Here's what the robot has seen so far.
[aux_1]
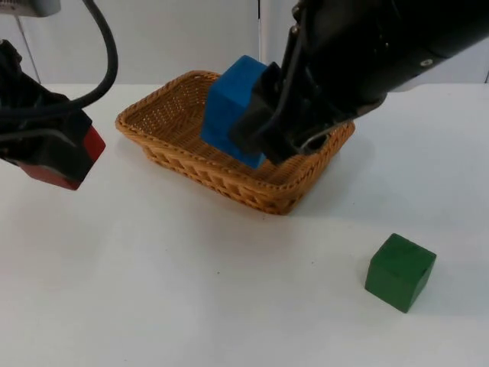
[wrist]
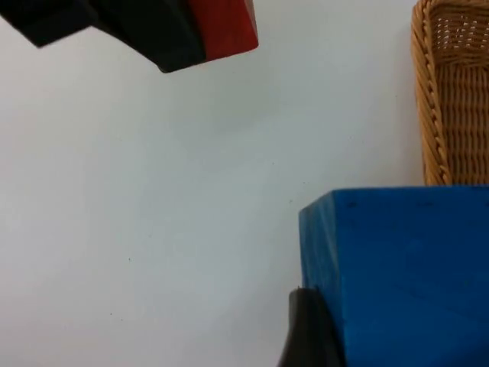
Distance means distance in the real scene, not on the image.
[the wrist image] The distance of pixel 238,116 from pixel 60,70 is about 16 cm.
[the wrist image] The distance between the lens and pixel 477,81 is 43 cm.
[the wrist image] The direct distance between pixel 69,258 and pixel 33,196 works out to 6 cm.
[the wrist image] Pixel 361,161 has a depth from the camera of 40 cm.
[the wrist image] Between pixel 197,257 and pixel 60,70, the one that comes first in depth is pixel 197,257.
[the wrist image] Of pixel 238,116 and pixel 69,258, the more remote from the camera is pixel 238,116.
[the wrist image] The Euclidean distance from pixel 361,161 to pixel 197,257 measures 16 cm.
